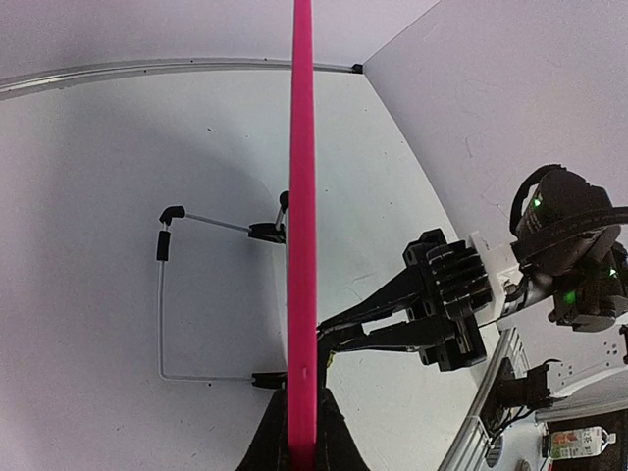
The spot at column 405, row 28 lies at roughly 64 cm from the camera.
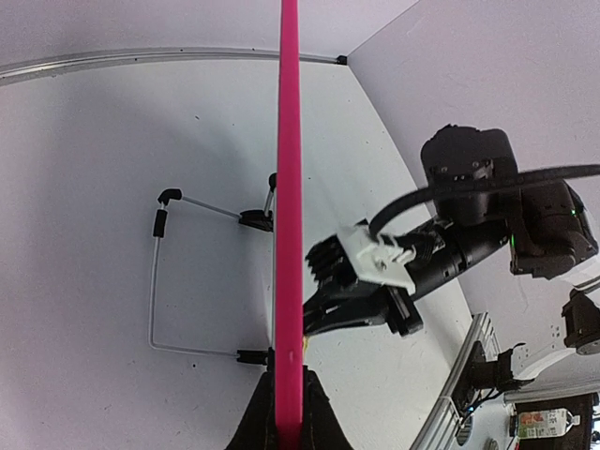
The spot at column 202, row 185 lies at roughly 35 cm from the camera.
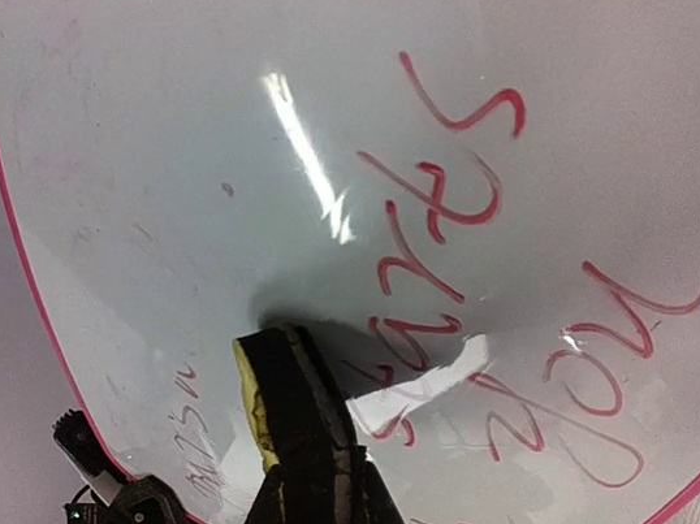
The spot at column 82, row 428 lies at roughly 29 cm from the camera.
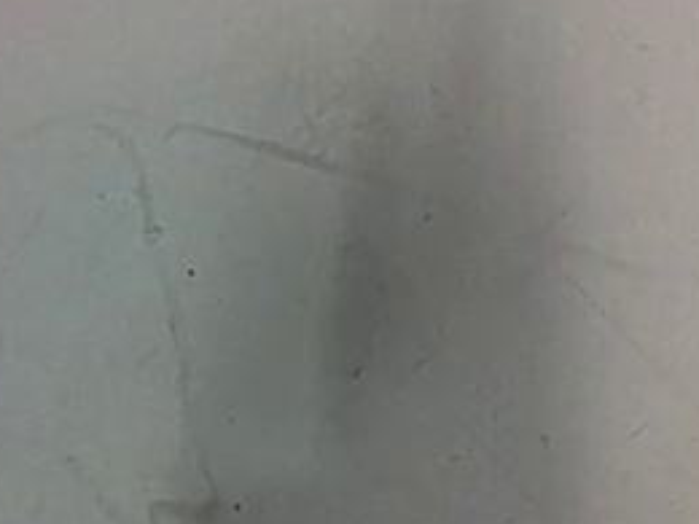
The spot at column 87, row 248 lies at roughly 20 cm from the camera.
